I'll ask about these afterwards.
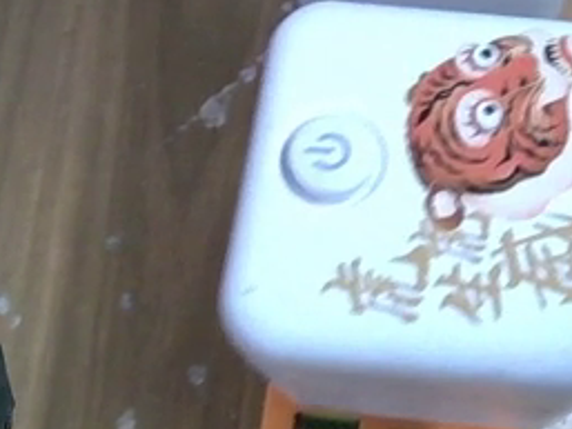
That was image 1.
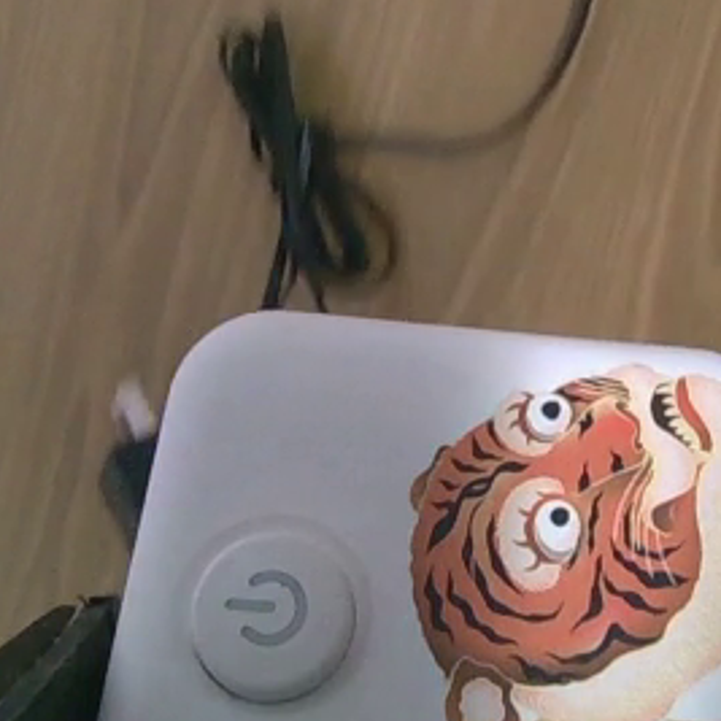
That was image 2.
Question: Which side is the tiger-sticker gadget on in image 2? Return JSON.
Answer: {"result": "right"}

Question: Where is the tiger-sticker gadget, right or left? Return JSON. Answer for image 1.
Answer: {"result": "right"}

